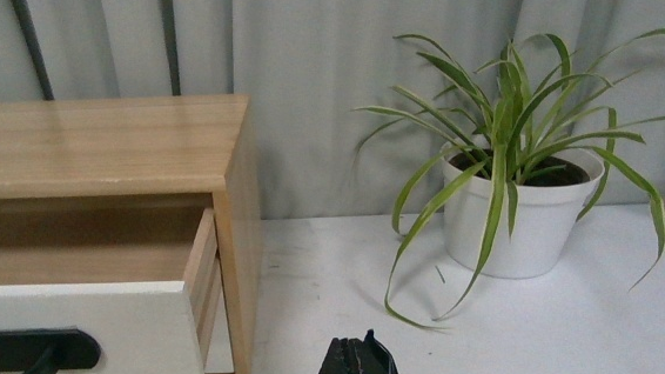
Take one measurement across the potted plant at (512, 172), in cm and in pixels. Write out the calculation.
True size ≈ 29.5 cm
Edge pixels: (509, 41), (515, 276)
Size in pixels = √((515 − 509)² + (276 − 41)²) = 235 px
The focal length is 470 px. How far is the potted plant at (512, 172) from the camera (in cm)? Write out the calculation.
Distance from the camera = focal length × true size ÷ size in pixels = 470 × 29.5 ÷ 235 = 59.0 cm
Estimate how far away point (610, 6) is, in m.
0.564
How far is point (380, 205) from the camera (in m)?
0.731
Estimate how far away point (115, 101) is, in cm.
55.5
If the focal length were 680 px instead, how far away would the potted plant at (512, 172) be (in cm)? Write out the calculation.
Distance from the camera = focal length × true size ÷ size in pixels = 680 × 29.5 ÷ 235 = 85.4 cm
